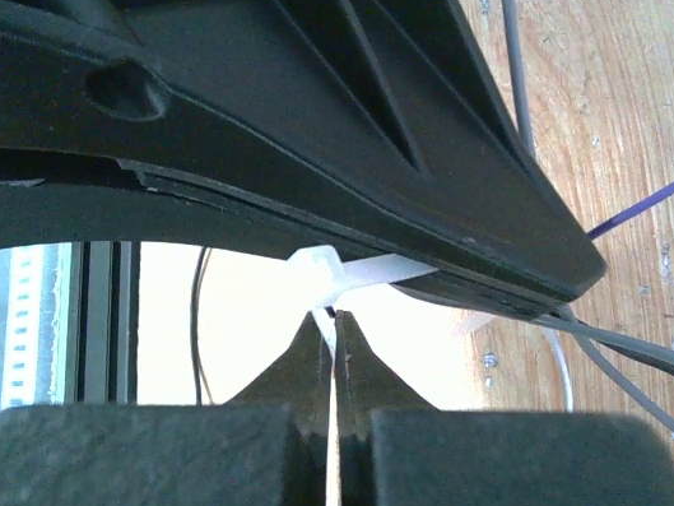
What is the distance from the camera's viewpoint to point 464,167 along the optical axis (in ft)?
0.278

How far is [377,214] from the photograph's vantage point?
2.91 inches

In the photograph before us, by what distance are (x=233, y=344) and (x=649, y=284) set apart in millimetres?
167

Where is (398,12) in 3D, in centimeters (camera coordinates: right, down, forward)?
(1.1, -4.5, 9.3)

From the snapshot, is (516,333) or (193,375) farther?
(193,375)

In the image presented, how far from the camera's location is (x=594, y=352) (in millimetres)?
149

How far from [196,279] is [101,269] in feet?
0.251

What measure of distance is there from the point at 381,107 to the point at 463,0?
0.466ft

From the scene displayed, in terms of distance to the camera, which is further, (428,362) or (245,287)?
(245,287)

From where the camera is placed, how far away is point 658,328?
5.56 inches

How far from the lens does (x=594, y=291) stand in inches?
5.98

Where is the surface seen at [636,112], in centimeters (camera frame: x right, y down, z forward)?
(9.3, -4.4, 15.3)

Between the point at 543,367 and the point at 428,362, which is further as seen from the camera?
the point at 428,362

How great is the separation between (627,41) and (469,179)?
0.116 meters

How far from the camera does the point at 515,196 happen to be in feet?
0.284

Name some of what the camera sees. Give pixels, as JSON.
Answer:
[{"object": "thin wires", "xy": [514, 68]}]

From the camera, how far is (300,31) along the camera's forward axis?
79mm

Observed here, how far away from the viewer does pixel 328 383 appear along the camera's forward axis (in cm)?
9.2
